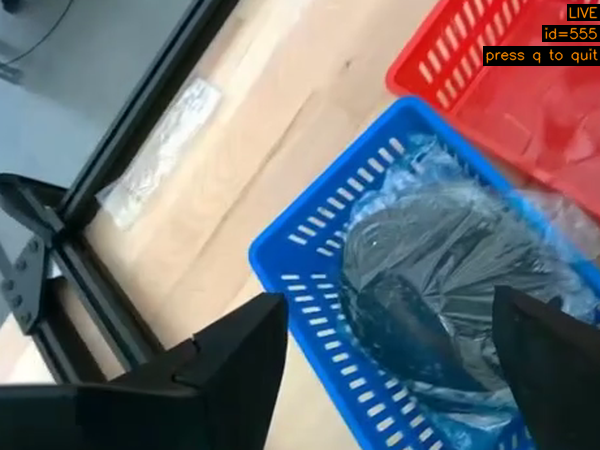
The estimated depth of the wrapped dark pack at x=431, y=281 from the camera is 0.16 m.
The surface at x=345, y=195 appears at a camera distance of 0.20 m.
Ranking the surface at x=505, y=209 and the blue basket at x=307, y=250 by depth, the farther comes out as the blue basket at x=307, y=250.
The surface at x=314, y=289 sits 0.21 m from the camera.
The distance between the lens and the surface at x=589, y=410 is 0.06 m.
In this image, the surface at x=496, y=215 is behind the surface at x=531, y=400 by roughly 0.08 m.
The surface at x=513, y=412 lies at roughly 0.15 m from the camera.
